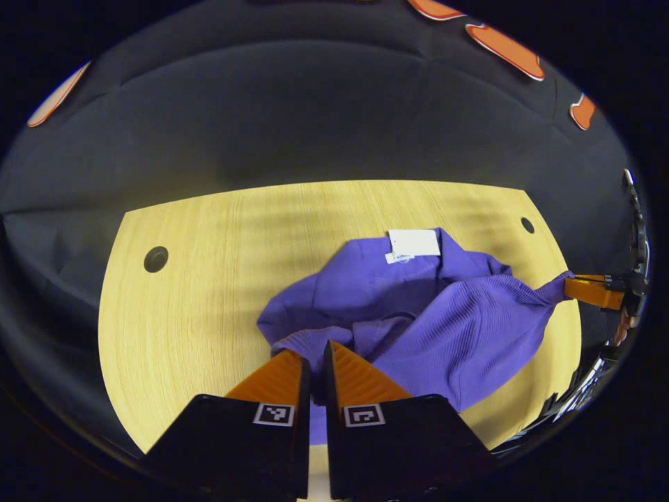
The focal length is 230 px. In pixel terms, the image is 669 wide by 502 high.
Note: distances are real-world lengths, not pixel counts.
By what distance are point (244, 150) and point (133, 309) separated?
38.4cm

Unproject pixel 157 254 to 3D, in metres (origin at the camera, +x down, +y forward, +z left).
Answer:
(0.005, 0.337, 0.346)

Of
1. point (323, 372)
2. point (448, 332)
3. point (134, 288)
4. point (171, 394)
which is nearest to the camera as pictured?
point (323, 372)

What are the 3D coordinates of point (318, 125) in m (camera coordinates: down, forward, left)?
(-0.203, 0.270, 0.018)

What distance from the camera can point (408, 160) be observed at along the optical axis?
1.243 ft

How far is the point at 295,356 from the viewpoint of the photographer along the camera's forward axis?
0.393ft

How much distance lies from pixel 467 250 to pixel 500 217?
0.202 metres

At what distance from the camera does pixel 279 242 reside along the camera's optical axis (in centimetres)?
37.0

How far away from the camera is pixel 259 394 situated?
78 millimetres

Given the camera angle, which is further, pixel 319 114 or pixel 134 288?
pixel 134 288

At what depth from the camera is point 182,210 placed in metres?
0.390

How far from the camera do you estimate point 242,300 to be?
1.028 ft

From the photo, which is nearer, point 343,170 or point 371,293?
point 371,293

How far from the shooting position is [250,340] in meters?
0.281

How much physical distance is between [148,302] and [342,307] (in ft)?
1.133

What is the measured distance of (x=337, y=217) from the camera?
40.7cm

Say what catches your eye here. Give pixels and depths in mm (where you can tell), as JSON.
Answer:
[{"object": "light wooden table", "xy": [199, 307], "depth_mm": 299}, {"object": "white neck label", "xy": [414, 243], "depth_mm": 379}, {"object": "purple knit garment", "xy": [422, 313]}]

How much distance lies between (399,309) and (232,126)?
0.389 m
